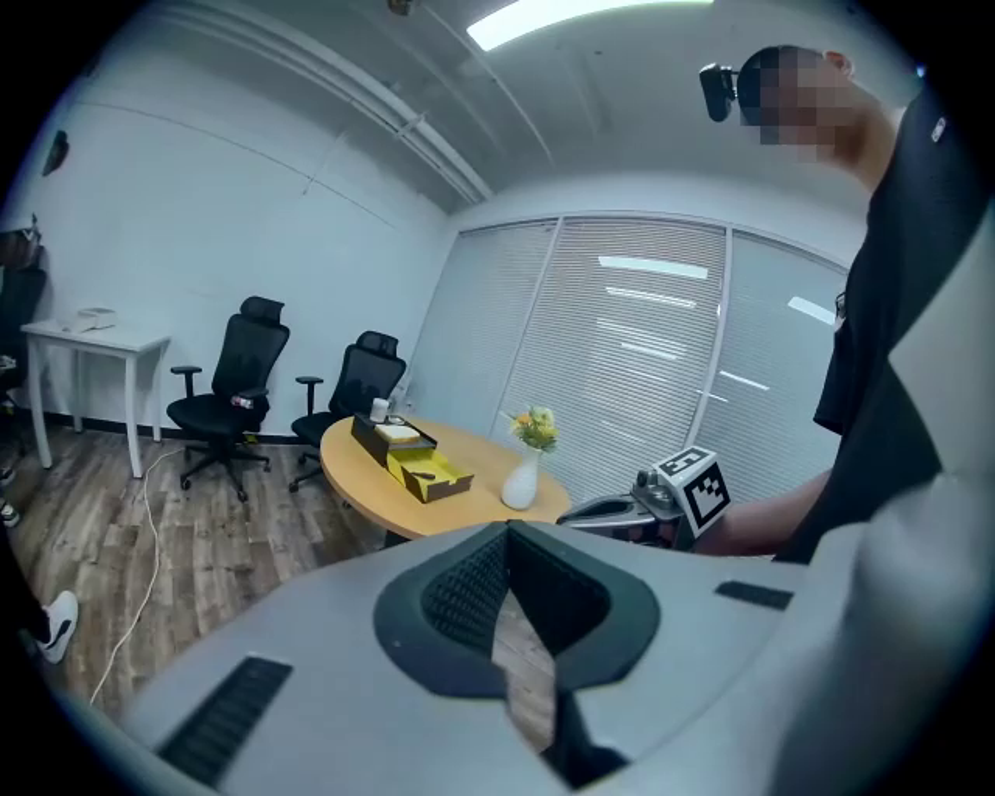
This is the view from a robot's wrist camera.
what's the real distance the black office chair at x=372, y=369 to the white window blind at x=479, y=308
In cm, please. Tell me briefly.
About 97.1 cm apart.
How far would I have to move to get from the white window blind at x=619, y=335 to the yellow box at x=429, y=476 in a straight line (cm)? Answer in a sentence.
The distance is about 115.3 cm.
